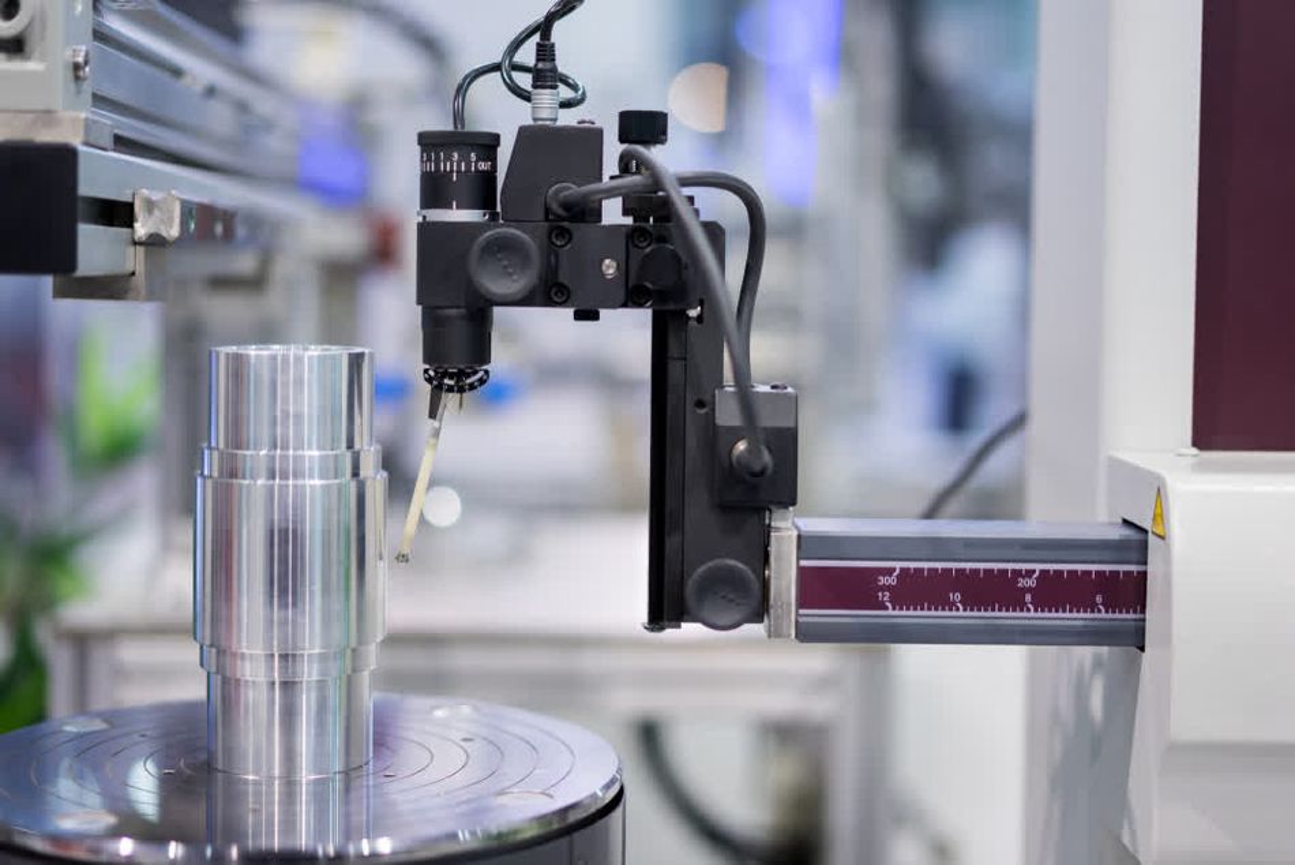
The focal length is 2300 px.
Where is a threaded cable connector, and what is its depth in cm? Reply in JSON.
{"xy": [545, 85], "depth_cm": 163.4}
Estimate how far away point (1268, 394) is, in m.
1.822
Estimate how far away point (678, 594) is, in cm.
164.7
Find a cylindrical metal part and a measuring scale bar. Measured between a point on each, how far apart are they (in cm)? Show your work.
Cylindrical metal part: pixel (288, 560), depth: about 151.7 cm
Measuring scale bar: pixel (971, 583), depth: about 167.0 cm
Offset across the image: about 47.2 cm
Depth offset = 167.0 - 151.7 = 15.3 cm
Distance = sqrt(offset across the image^2 + depth offset^2) = sqrt(47.2^2 + 15.3^2) = 49.6 cm
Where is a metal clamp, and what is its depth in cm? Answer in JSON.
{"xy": [783, 575], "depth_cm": 165.1}
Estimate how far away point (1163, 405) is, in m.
1.836
